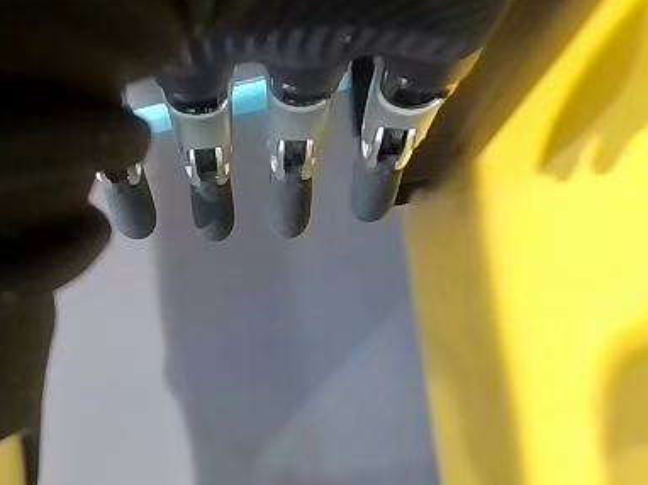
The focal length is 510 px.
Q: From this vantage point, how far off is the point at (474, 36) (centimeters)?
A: 9.7 cm
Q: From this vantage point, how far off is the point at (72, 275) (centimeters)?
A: 7.5 cm
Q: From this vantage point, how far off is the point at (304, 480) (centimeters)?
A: 65.0 cm
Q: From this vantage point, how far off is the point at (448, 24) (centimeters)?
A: 8.8 cm
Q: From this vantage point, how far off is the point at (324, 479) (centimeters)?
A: 65.1 cm
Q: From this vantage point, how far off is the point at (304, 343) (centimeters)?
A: 66.4 cm
